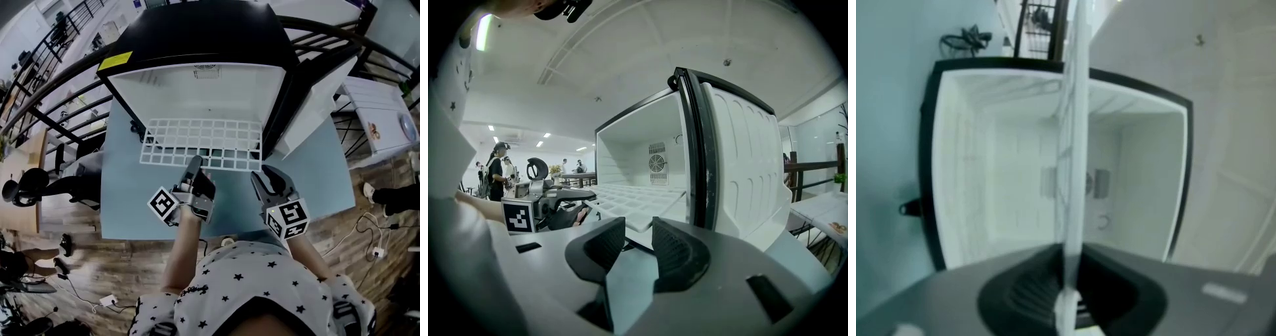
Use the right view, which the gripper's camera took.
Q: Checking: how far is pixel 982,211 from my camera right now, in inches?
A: 12.3 in
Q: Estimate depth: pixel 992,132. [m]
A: 0.351 m
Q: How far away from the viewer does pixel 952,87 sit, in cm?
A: 16.4 cm
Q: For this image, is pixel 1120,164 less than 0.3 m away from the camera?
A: no
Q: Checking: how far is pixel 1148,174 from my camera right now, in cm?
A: 32.0 cm
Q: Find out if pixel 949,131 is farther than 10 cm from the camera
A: yes
